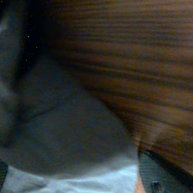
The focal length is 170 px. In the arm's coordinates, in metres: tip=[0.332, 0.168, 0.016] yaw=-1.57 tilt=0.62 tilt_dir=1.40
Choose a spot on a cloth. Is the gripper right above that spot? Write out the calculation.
Cloth: pixel (47, 123)
Going straight down, the gripper lands at: (72, 159)
Offset right in the picture: about -0.018 m
Offset up in the picture: about 0.017 m
Picture right, in the arm's axes = (cos(yaw), sin(yaw)) = (cos(-1.57), sin(-1.57)) = (0.001, -1.000)
Picture up, in the arm's axes = (-sin(yaw), cos(yaw)) = (1.000, 0.001)
Move = offset right * picture right + offset up * picture up = -0.018 * (0.001, -1.000) + 0.017 * (1.000, 0.001) = (0.017, 0.018) m
Target = tip + move = (0.332, 0.168) + (0.017, 0.018) = (0.349, 0.186) m
Length of the move = sqrt(0.017^2 + 0.018^2) = 0.025 m
Lined up (within 0.02 m)? 0.025 >= 0.02, so no
